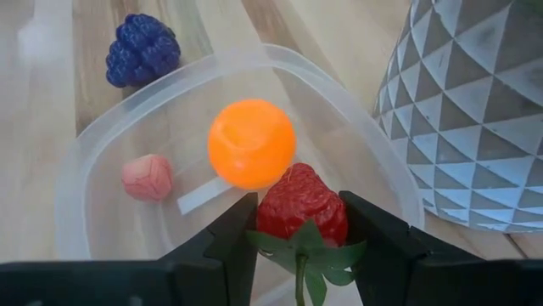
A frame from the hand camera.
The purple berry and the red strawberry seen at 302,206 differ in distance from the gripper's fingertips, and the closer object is the red strawberry.
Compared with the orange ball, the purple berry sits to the left in the photo.
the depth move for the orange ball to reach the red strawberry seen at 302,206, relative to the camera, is closer
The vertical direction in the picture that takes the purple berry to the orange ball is down.
